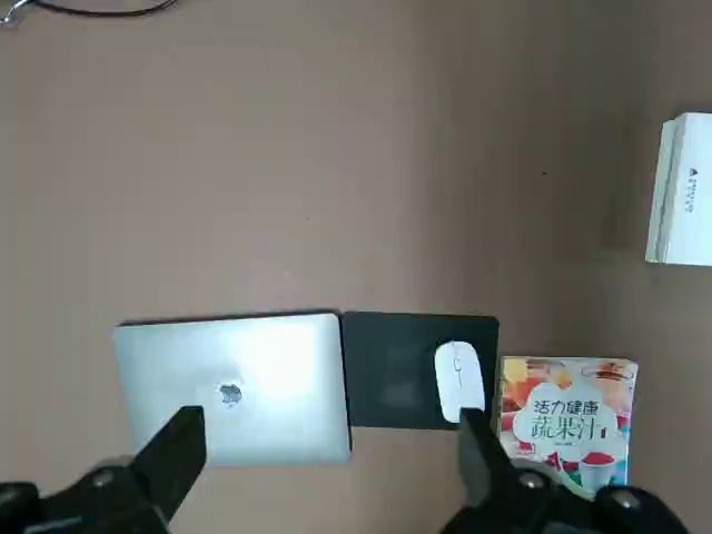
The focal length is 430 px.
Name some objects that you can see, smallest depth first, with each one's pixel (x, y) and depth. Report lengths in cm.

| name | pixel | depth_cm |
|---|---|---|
| white box | [680, 227] | 49.8 |
| white computer mouse | [458, 375] | 55.6 |
| colorful juice recipe book | [572, 416] | 57.1 |
| silver laptop | [269, 389] | 58.0 |
| black mouse pad | [391, 377] | 58.0 |

